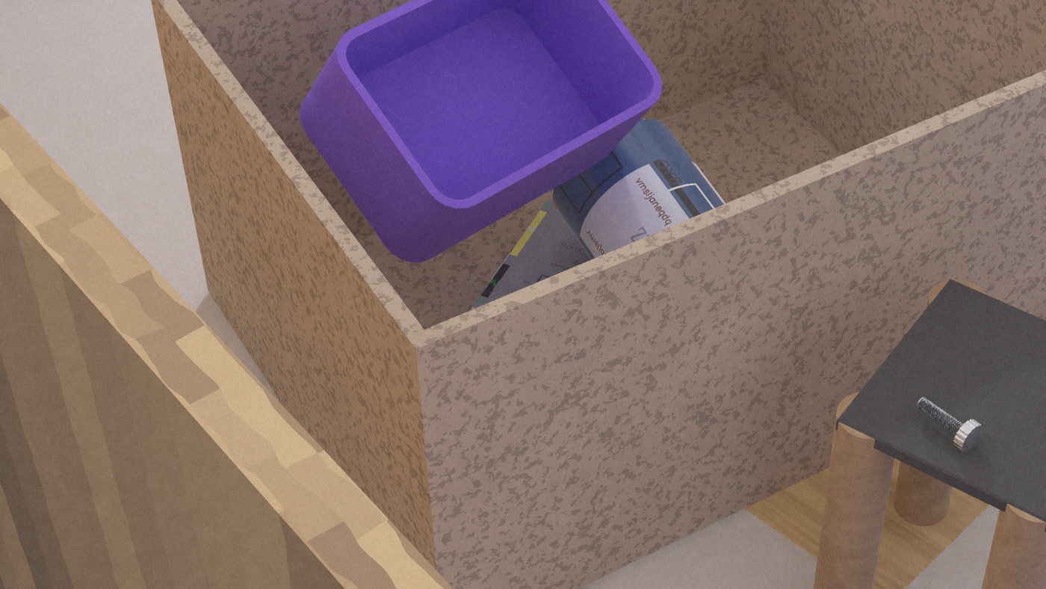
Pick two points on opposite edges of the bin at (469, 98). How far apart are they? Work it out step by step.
Physical span ≈ 17.0 cm
Endpoints: (336, 175), (617, 14)
Apparent span = sqrt((617 - 336)^2 + (175 - 14)^2) = 324 px
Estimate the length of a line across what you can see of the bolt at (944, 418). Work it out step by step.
Physical span ≈ 3.1 cm
Endpoints: (919, 400), (976, 441)
Apparent span = sqrt((976 - 919)^2 + (441 - 400)^2) = 70 px
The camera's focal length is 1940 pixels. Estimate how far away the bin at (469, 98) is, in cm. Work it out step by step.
Distance from the camera = focal length * physical span / apparent span = 1940 * 17.0 / 324 = 101.8 cm
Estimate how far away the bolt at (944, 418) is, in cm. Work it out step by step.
Distance from the camera = focal length * physical span / apparent span = 1940 * 3.1 / 70 = 85.9 cm
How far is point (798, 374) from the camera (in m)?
0.976
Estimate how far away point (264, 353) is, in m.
1.083
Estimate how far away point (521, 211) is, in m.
1.195
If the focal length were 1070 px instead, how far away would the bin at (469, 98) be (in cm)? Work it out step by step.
Distance from the camera = focal length * physical span / apparent span = 1070 * 17.0 / 324 = 56.1 cm
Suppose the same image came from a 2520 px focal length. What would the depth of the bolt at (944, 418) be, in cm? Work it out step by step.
Distance from the camera = focal length * physical span / apparent span = 2520 * 3.1 / 70 = 111.6 cm
